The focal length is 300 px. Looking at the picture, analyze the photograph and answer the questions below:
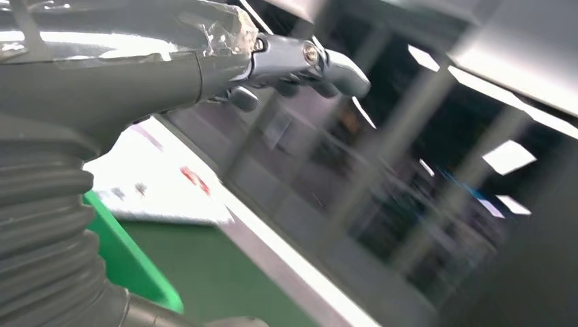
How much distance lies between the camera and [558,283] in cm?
17.5

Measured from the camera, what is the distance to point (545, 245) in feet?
0.587

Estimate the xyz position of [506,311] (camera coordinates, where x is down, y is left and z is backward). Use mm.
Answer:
(93, -138, -184)

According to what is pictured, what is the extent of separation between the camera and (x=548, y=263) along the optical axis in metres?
0.178

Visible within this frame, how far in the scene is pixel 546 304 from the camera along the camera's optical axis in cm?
17.7

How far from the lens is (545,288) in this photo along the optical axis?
177 millimetres

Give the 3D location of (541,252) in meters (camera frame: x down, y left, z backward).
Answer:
(0.054, -0.156, -0.180)

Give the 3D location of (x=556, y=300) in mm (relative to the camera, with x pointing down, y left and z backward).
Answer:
(81, -161, -175)

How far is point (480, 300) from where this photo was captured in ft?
0.624

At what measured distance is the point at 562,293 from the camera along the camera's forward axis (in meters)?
0.174

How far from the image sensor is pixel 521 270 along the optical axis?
0.183m

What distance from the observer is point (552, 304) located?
176mm
